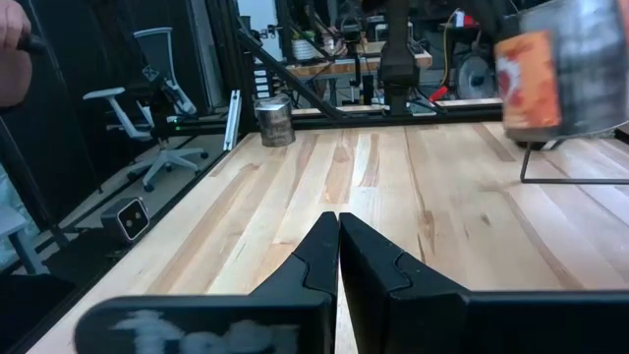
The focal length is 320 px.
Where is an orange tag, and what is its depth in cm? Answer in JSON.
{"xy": [525, 64], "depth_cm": 24.1}
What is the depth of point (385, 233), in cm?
39.1
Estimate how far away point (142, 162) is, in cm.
302.5
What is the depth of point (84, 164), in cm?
251.4
